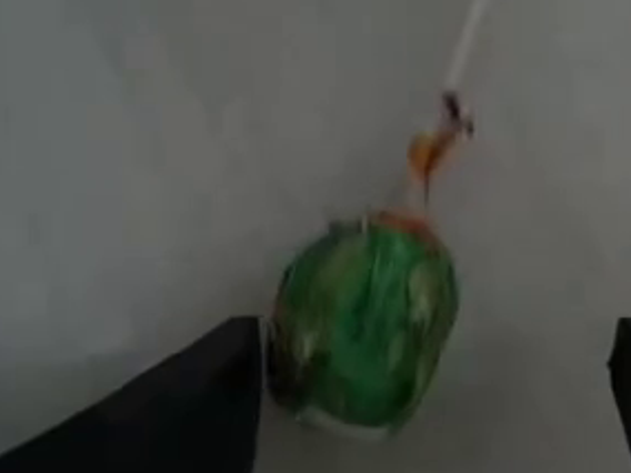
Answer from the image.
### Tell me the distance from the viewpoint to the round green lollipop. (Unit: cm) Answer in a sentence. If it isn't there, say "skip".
It's roughly 9.2 cm from the lens.

